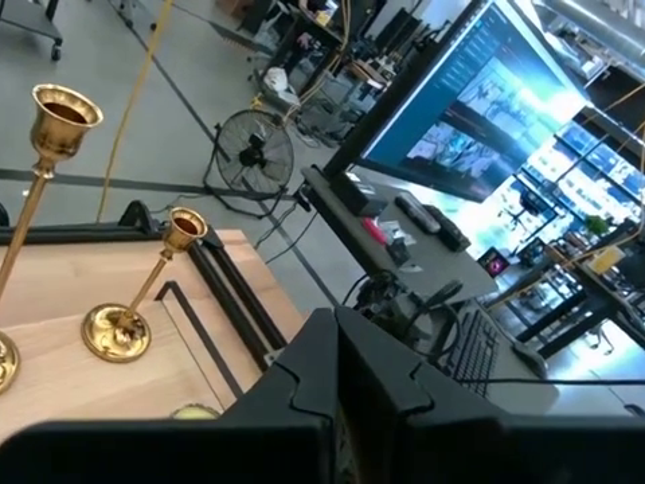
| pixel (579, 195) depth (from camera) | 4.56 metres |
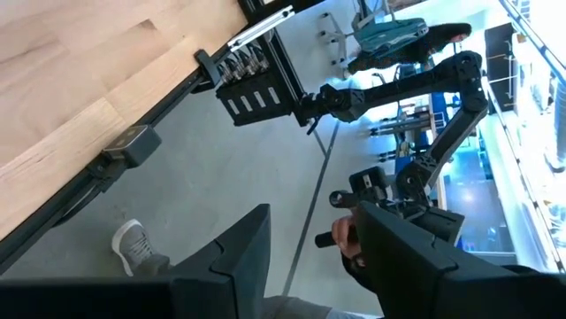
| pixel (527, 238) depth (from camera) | 4.39 metres |
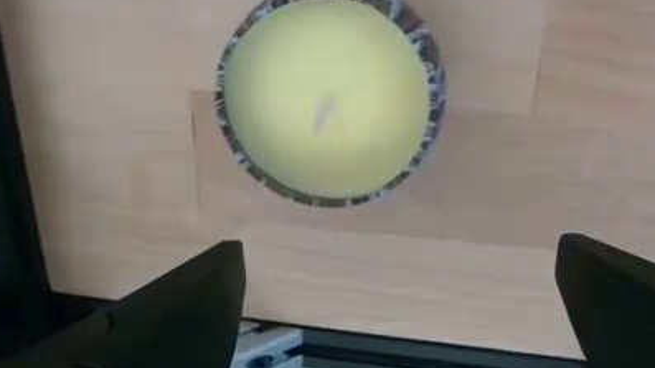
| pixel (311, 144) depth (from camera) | 0.15 metres |
